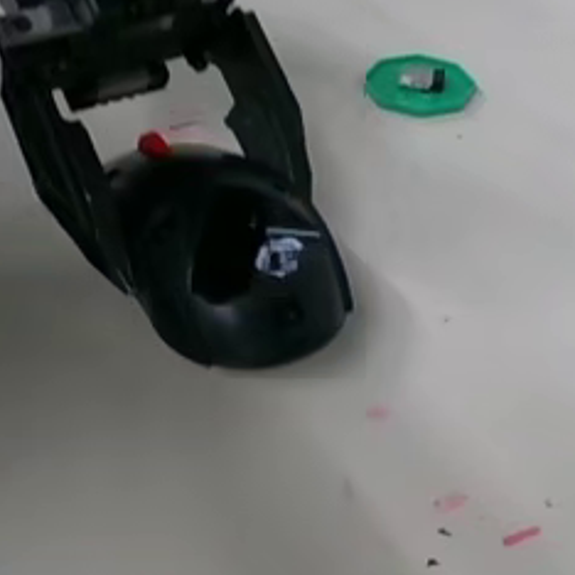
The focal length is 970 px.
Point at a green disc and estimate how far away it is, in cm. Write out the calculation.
Position in the image: (418, 87)
Endpoints: (366, 74), (472, 96)
Span in pixels = sqrt((472 - 366)^2 + (96 - 74)^2) = 108 px
Real span ≈ 4.5 cm
Depth = focal length * real span / span in pixels = 970 * 4.5 / 108 = 40.4 cm
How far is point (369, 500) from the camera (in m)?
0.257
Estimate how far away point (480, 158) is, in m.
0.370
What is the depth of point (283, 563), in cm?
24.5
